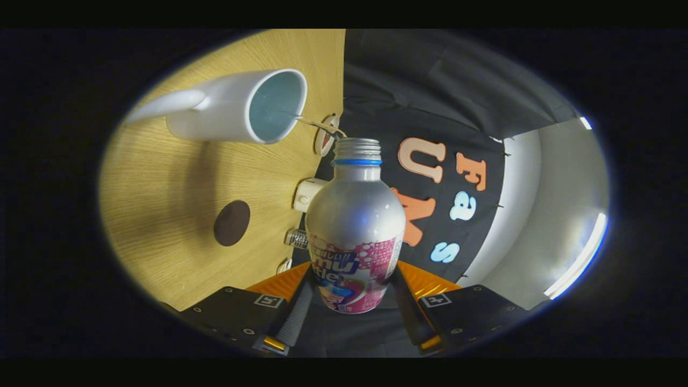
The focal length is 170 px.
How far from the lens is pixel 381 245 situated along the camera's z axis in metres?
0.095

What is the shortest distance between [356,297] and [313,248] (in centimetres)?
5.5

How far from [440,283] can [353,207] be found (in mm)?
84

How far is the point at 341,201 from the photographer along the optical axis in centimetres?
9.5

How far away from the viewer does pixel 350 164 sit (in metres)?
0.098

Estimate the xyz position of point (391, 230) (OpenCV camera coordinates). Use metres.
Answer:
(0.024, 0.022, 0.096)

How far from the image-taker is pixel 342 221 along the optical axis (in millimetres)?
91

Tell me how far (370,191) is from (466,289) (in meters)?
0.093

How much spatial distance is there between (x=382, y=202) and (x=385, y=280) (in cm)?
7.0

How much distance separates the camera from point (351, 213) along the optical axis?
0.092m

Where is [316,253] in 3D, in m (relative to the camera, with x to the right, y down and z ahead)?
(-0.021, 0.042, 0.104)

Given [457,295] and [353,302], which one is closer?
[457,295]

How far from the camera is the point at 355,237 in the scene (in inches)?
3.56

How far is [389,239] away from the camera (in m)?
0.097

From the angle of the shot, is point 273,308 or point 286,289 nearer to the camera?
point 273,308

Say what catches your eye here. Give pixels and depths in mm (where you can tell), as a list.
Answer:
- white mug [236, 108]
- black cloth wall [430, 80]
- wooden table [162, 214]
- dark round coaster [231, 223]
- silver bottle [355, 226]: 90 mm

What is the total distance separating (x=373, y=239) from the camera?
0.302 feet
